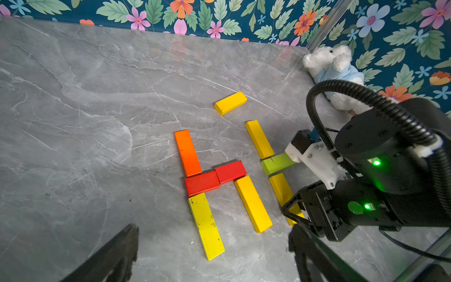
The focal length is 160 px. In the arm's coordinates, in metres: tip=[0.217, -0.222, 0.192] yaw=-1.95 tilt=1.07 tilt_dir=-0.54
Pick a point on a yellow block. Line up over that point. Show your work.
Yellow block: pixel (206, 226)
Where the gripper would land: (184, 243)
Gap right in the image ≈ 0.029 m
Gap up in the image ≈ 0.022 m
Image right, in the arm's axes = (cos(yaw), sin(yaw)) = (cos(-1.95), sin(-1.95)) = (-0.370, -0.929)
Image up, in the arm's axes = (-sin(yaw), cos(yaw)) = (0.929, -0.370)
Move = gap right × image right + gap up × image up = 0.029 × (-0.370, -0.929) + 0.022 × (0.929, -0.370) = (0.010, -0.035) m
New position = tip + move = (0.217, -0.222) + (0.010, -0.035) = (0.227, -0.257) m
Distance to move = √(0.010² + (-0.035)²) = 0.036 m
Lined up before the move (within 0.02 m)? 0.036 ≥ 0.02, so no
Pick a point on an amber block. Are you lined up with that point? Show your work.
Amber block: pixel (253, 203)
Where the gripper would land: (184, 243)
Gap right in the image ≈ 0.114 m
Gap up in the image ≈ 0.059 m
Image right, in the arm's axes = (cos(yaw), sin(yaw)) = (cos(-1.95), sin(-1.95)) = (-0.370, -0.929)
Image up, in the arm's axes = (-sin(yaw), cos(yaw)) = (0.929, -0.370)
Move = gap right × image right + gap up × image up = 0.114 × (-0.370, -0.929) + 0.059 × (0.929, -0.370) = (0.013, -0.128) m
New position = tip + move = (0.217, -0.222) + (0.013, -0.128) = (0.230, -0.350) m
Distance to move = √(0.013² + (-0.128)²) = 0.129 m
Lined up (within 0.02 m)? 0.129 ≥ 0.02, so no
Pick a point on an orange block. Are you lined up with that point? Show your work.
Orange block: pixel (187, 152)
Where the gripper would land: (184, 243)
Gap right in the image ≈ -0.013 m
Gap up in the image ≈ 0.138 m
Image right, in the arm's axes = (cos(yaw), sin(yaw)) = (cos(-1.95), sin(-1.95)) = (-0.370, -0.929)
Image up, in the arm's axes = (-sin(yaw), cos(yaw)) = (0.929, -0.370)
Move = gap right × image right + gap up × image up = -0.013 × (-0.370, -0.929) + 0.138 × (0.929, -0.370) = (0.133, -0.039) m
New position = tip + move = (0.217, -0.222) + (0.133, -0.039) = (0.350, -0.261) m
Distance to move = √(0.133² + (-0.039)²) = 0.139 m
Lined up (within 0.02 m)? 0.139 ≥ 0.02, so no
